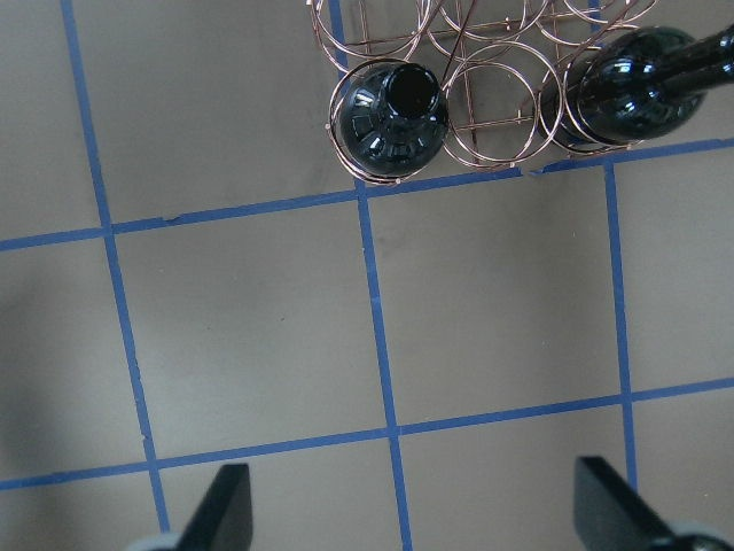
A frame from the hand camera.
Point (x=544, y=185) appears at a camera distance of 509 millimeters.
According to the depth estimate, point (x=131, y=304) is 516 millimeters from the camera.
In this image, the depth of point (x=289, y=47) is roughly 489 millimeters.
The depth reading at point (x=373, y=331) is 524 millimeters.
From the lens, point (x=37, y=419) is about 528 millimeters away.
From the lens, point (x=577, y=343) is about 529 millimeters away.
